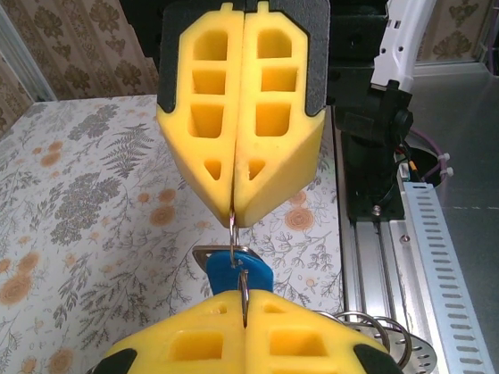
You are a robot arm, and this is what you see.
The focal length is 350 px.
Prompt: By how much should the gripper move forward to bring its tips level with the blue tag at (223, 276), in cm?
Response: 1.9 cm or so.

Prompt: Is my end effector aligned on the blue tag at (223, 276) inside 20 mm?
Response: yes

